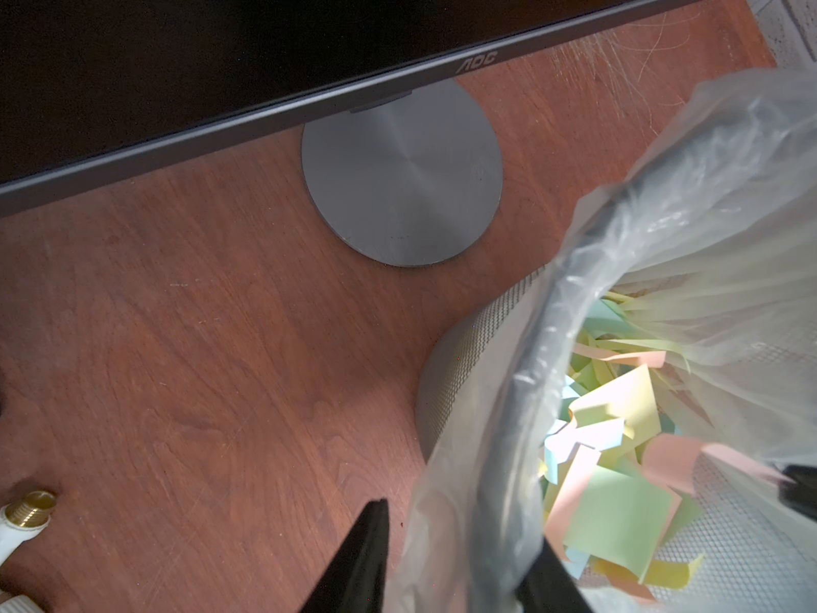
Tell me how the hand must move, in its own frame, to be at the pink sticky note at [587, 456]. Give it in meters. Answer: 0.085 metres right, then 0.081 metres down, then 0.087 metres forward
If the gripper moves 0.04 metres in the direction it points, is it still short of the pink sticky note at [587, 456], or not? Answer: Yes
